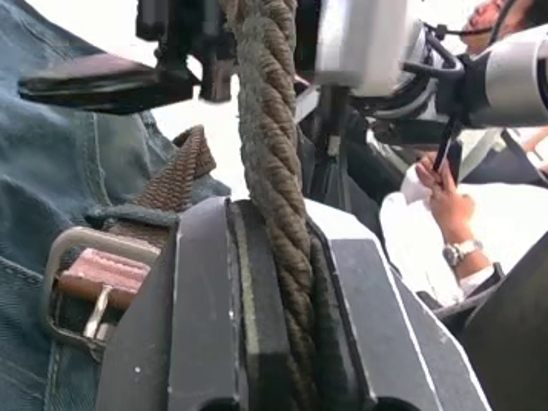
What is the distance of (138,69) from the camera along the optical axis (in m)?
0.252

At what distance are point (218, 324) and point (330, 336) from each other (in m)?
0.012

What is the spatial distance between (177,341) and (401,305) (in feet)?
0.080

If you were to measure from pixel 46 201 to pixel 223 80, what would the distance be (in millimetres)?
98

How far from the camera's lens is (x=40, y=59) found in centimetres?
36.4

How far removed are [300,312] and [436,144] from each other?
0.379 metres

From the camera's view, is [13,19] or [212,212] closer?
[212,212]

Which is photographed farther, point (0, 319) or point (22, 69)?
point (22, 69)

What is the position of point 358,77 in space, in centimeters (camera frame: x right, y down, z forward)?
(2.7, -4.2, 20.3)

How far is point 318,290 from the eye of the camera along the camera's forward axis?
2.68 inches

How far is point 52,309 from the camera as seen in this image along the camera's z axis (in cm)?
22.0

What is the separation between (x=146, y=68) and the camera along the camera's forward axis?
10.01 inches

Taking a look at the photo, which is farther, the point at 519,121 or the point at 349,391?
the point at 519,121

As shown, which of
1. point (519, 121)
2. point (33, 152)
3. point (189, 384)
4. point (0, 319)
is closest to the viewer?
point (189, 384)

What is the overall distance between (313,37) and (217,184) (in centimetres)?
22.5

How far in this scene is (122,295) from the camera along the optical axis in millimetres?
219

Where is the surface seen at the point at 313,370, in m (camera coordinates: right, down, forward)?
(0.004, 0.018, 0.065)

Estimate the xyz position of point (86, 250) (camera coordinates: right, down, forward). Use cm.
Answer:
(-7.3, 1.7, 22.7)

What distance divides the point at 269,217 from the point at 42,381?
0.563 ft

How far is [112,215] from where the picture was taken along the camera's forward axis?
0.291m

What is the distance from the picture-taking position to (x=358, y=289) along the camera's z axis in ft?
0.217

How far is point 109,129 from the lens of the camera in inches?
14.25

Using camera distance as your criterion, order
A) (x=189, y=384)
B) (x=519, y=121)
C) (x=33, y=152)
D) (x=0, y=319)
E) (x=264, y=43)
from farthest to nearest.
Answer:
(x=519, y=121), (x=33, y=152), (x=0, y=319), (x=264, y=43), (x=189, y=384)
